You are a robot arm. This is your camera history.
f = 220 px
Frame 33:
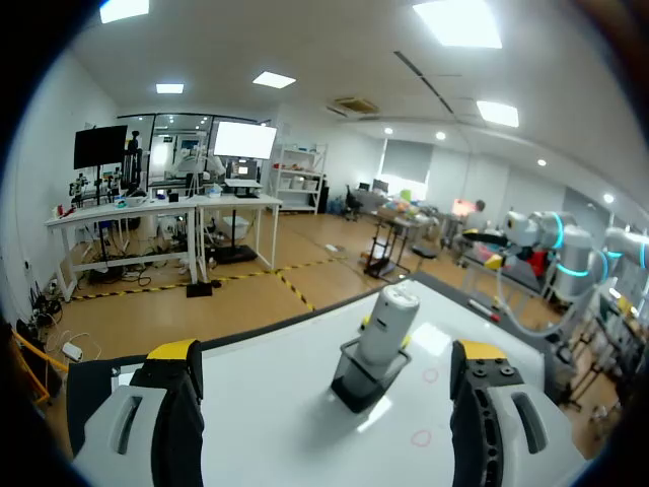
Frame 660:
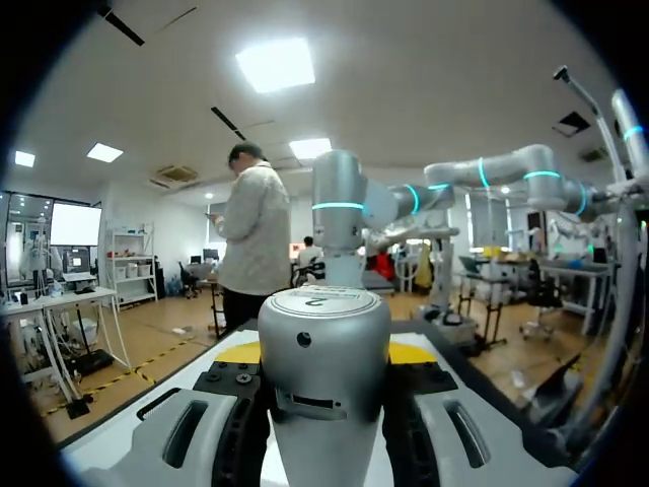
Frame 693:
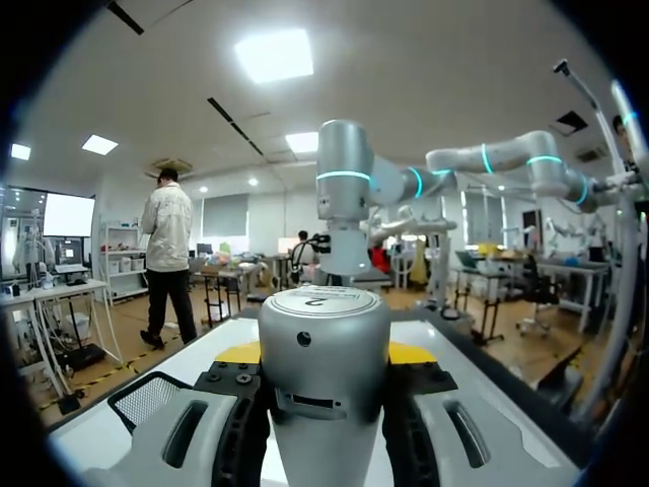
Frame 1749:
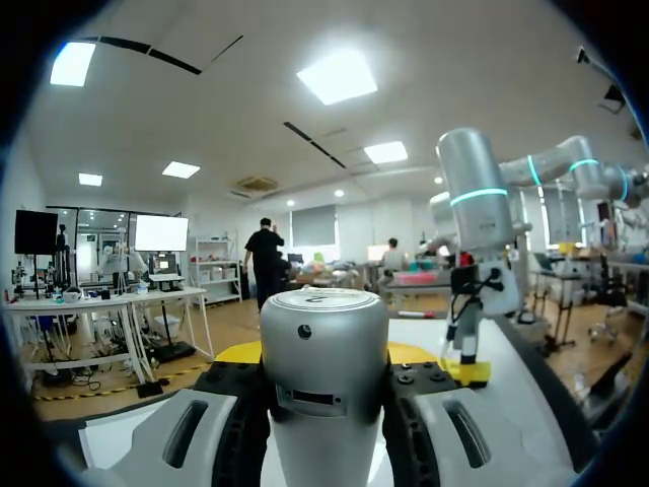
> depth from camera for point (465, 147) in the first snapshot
~12.5ft
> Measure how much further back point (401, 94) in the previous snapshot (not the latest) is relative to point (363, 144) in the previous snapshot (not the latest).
~4.9ft
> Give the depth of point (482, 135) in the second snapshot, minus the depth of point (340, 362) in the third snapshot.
7.0ft
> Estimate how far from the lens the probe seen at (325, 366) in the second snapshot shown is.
~0.2ft
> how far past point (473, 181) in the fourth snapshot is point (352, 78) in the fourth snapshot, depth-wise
~4.1ft
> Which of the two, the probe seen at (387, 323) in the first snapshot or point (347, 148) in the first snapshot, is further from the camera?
point (347, 148) in the first snapshot
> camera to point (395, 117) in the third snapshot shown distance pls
~7.6ft
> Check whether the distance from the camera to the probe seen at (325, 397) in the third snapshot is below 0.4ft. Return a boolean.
true
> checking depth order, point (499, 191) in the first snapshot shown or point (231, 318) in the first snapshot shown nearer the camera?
point (231, 318) in the first snapshot shown
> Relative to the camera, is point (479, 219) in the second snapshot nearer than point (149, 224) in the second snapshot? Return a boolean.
false
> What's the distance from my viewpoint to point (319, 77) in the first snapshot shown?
~8.4ft
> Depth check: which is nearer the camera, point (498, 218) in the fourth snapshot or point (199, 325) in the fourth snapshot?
point (498, 218) in the fourth snapshot
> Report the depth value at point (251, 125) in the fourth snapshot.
~7.3ft
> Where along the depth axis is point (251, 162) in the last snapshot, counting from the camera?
~10.8ft
